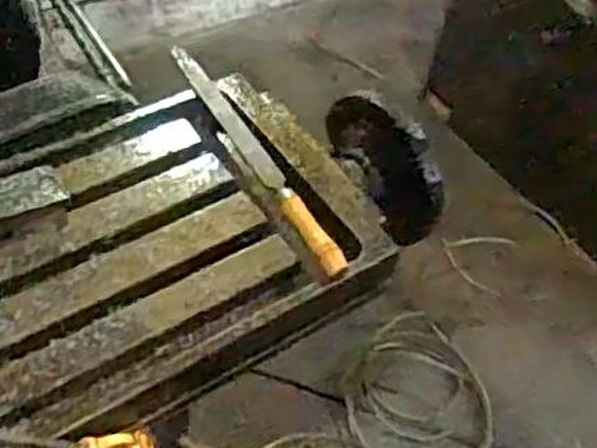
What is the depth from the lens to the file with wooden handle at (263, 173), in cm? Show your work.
Opposite edges: (169, 51), (342, 276)
Actual size across the view: about 24.0 cm
Size in the image = sqrt((342 - 169)^2 + (276 - 51)^2) = 284 px
Focal length: about 780 px
Depth = focal length * actual size / size in the image = 780 * 24.0 / 284 = 65.9 cm
